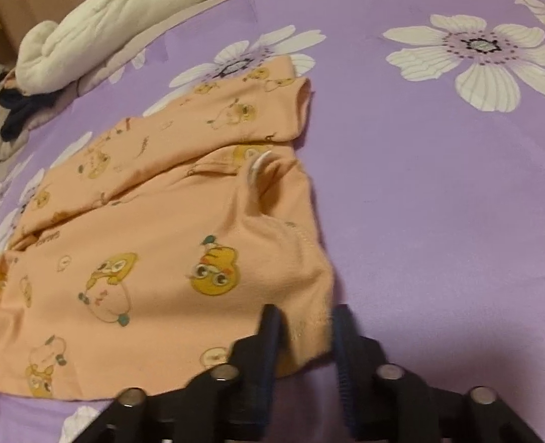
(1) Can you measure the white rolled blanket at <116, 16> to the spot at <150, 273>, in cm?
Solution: Around 68.2 cm.
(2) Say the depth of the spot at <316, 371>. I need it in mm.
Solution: The spot at <316, 371> sits about 106 mm away.
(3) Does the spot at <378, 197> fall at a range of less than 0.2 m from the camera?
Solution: yep
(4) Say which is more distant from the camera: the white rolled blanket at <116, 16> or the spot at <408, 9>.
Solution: The white rolled blanket at <116, 16> is more distant.
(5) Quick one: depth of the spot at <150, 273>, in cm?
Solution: The spot at <150, 273> sits about 14.1 cm away.
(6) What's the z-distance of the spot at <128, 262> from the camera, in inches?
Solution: It's 6.0 in away.
